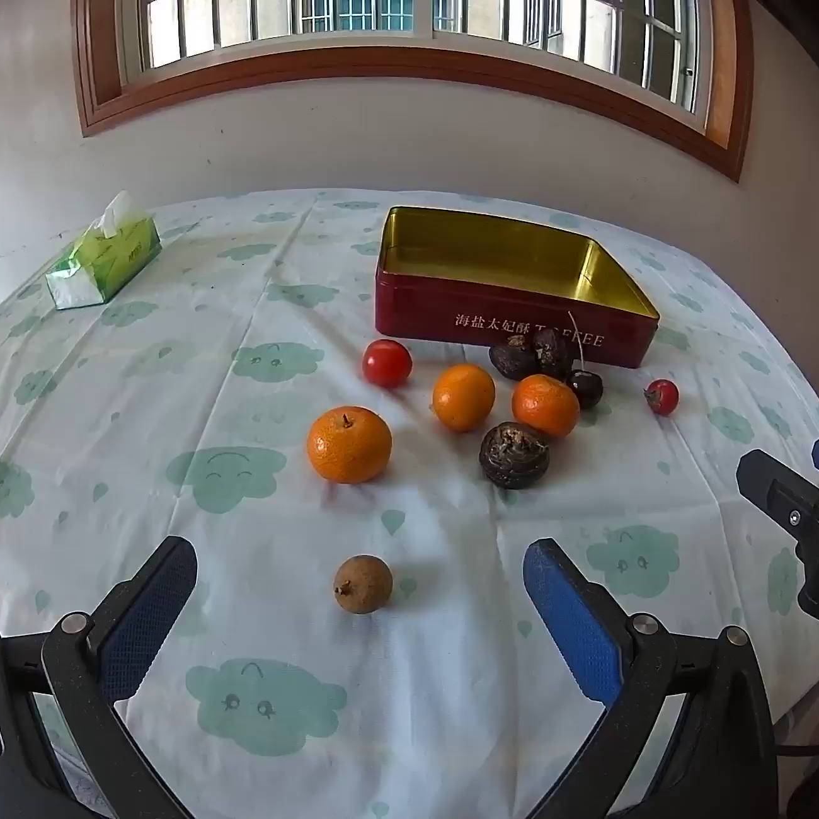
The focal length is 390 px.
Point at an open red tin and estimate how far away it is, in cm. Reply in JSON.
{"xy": [509, 322], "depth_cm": 25.9}
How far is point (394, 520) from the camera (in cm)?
18.6
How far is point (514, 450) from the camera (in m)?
0.187
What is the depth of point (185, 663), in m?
0.136
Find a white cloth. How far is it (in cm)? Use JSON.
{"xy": [244, 630], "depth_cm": 14.9}
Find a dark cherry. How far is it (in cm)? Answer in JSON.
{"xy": [584, 388], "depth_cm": 22.6}
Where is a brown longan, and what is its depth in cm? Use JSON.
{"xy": [362, 584], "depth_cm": 14.5}
